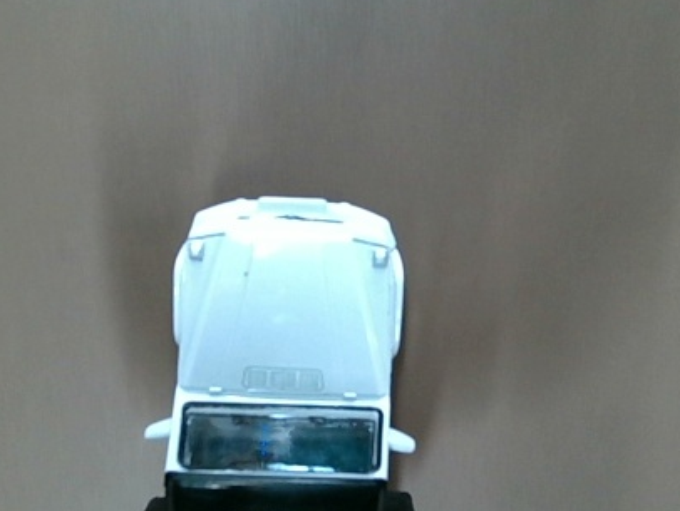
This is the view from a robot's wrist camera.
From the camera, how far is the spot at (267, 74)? About 157mm.
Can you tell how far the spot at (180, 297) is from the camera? About 137mm.
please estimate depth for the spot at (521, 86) About 158mm.
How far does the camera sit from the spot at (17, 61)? About 157mm.
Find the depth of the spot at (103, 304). About 165mm.
